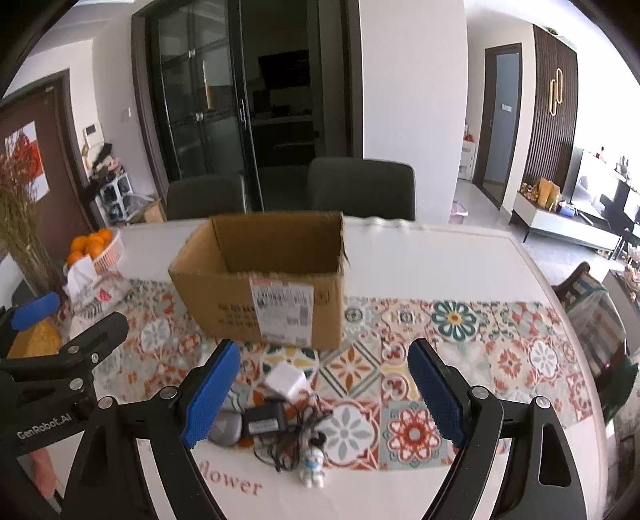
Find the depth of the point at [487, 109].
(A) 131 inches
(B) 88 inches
B
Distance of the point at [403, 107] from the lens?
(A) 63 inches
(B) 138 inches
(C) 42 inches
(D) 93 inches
C
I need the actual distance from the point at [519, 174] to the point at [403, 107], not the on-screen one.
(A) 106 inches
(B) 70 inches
B
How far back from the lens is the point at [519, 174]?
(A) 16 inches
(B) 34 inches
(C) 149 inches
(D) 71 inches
D
